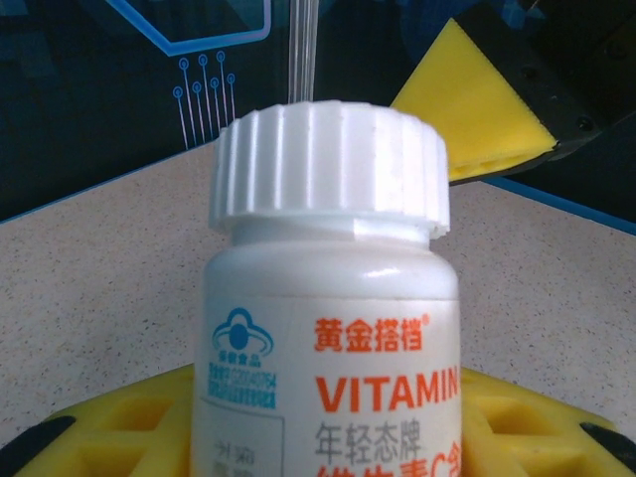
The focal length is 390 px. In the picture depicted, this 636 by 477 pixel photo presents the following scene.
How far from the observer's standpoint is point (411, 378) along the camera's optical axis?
0.152ft

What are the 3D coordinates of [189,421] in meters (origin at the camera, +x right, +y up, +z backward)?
(-0.020, -0.029, -0.060)

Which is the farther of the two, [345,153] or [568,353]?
[568,353]

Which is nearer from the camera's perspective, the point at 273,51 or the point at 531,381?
the point at 531,381

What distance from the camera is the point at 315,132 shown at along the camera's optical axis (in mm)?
51

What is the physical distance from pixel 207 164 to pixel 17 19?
27.1 centimetres

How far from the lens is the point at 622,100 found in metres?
0.125

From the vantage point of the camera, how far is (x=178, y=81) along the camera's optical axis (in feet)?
1.970

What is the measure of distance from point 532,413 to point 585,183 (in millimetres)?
641

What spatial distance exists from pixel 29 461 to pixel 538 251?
52.8 centimetres

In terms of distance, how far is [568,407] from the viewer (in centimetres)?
6.3

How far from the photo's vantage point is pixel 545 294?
1.371 ft

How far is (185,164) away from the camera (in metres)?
0.600

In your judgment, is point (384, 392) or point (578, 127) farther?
point (578, 127)

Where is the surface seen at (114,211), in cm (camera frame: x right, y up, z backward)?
(-25.9, 3.4, -49.0)

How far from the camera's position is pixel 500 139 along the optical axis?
12.8 cm

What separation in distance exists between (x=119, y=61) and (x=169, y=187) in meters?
0.180

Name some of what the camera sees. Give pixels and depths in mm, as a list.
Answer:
- ribbed white screw cap [328,169]: 50 mm
- small white cylindrical plastic bottle [333,299]: 45 mm
